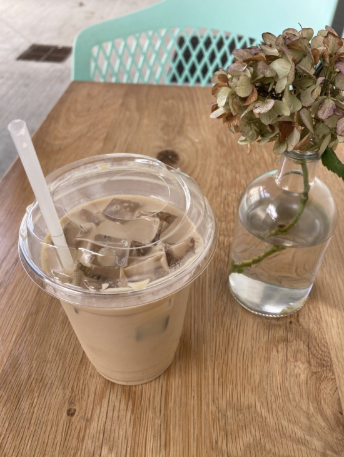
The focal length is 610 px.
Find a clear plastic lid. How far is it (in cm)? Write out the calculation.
Position in the image: (121, 232)
Edges: (19, 247), (212, 217)
Apparent size = √((212 − 19)² + (247 − 217)²) = 195 px
Actual size ≈ 10.8 cm
Distance from the camera = focal length × actual size ÷ apparent size = 610 × 10.8 ÷ 195 = 33.8 cm
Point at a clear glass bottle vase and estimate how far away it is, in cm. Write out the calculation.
Position in the image: (281, 236)
Edges: (260, 314), (304, 152)
Apparent size = √((304 − 260)² + (314 − 152)²) = 168 px
Actual size ≈ 10.5 cm
Distance from the camera = focal length × actual size ÷ apparent size = 610 × 10.5 ÷ 168 = 38.1 cm
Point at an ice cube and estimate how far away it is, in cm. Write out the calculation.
Position in the image: (145, 270)
Edges: (120, 279), (167, 262)
Apparent size = √((167 − 120)² + (279 − 262)²) = 50 px
Actual size ≈ 2.6 cm
Distance from the camera = focal length × actual size ÷ apparent size = 610 × 2.6 ÷ 50 = 31.7 cm
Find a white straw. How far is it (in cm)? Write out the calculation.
Position in the image: (40, 189)
Edges: (14, 120), (70, 272)
Apparent size = √((70 − 14)² + (272 − 120)²) = 162 px
Actual size ≈ 7.9 cm
Distance from the camera = focal length × actual size ÷ apparent size = 610 × 7.9 ÷ 162 = 29.7 cm
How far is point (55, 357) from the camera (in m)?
0.377
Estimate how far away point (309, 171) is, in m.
0.361
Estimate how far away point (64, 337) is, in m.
0.388
